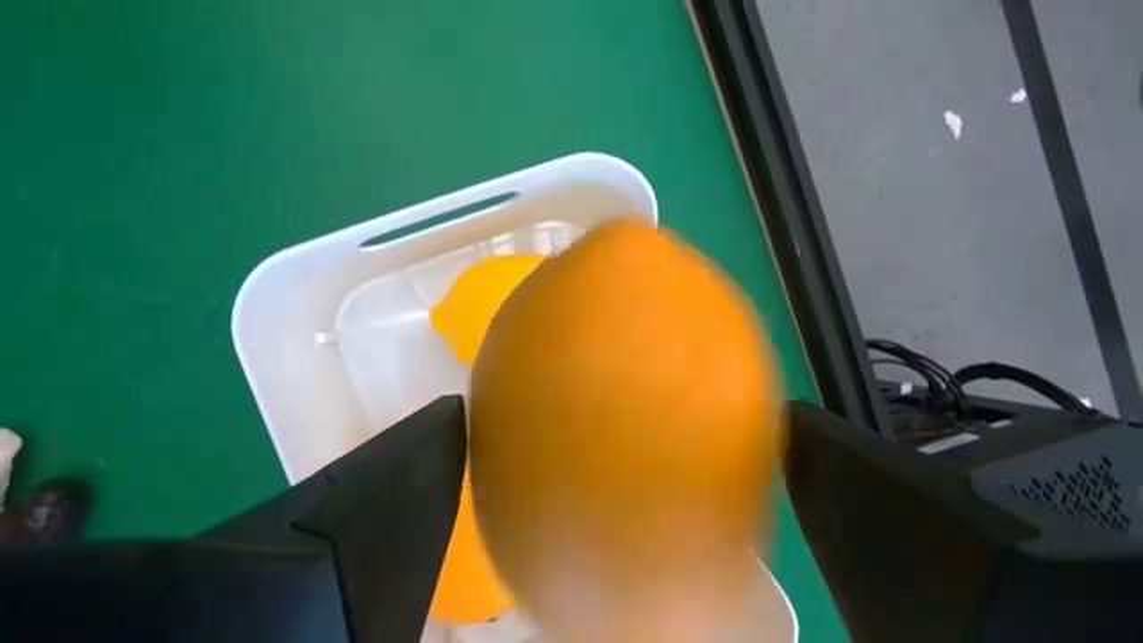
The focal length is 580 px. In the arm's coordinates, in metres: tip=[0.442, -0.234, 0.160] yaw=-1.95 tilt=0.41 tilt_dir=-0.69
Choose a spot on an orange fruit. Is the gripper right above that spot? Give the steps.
Orange fruit: pixel (624, 402)
Where the gripper would land: (630, 421)
Error right in the image ≈ -0.004 m
Error up in the image ≈ 0.006 m
Image right, in the arm's axes = (cos(yaw), sin(yaw)) = (cos(-1.95), sin(-1.95)) = (-0.370, -0.929)
Image up, in the arm's axes = (-sin(yaw), cos(yaw)) = (0.929, -0.370)
Move = error right * image right + error up * image up = -0.004 * (-0.370, -0.929) + 0.006 * (0.929, -0.370) = (0.007, 0.001) m
Target = tip + move = (0.442, -0.234) + (0.007, 0.001) = (0.449, -0.233) m
Distance to move = sqrt(0.007^2 + 0.001^2) = 0.007 m
Lined up (within 0.02 m)? 0.007 < 0.02, so yes
